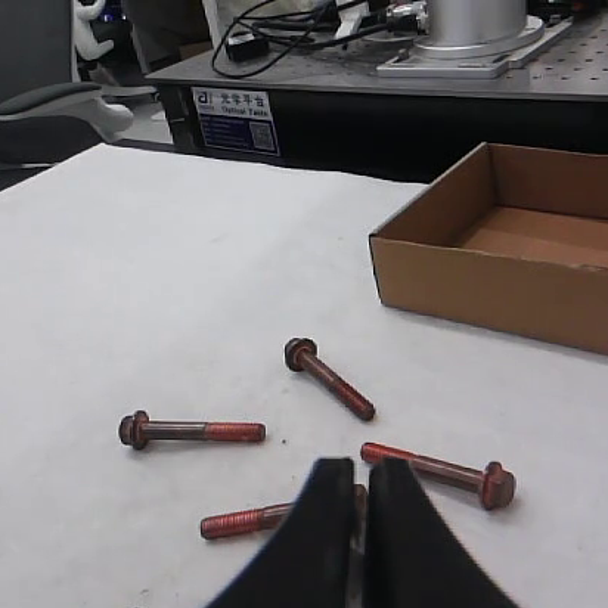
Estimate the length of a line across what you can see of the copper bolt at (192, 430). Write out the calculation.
Real size ~ 7.5 cm
Opposite edges: (118, 430), (264, 430)
Size in pixels = 264 - 118 = 146 px
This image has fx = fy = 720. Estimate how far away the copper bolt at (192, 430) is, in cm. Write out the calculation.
Distance from the camera = focal length * real size / size in pixels = 720 * 7.5 / 146 = 37.0 cm
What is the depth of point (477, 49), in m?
0.656
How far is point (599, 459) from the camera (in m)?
0.316
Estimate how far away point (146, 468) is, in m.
0.360
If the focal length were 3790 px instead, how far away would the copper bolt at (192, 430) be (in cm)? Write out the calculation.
Distance from the camera = focal length * real size / size in pixels = 3790 * 7.5 / 146 = 194.7 cm
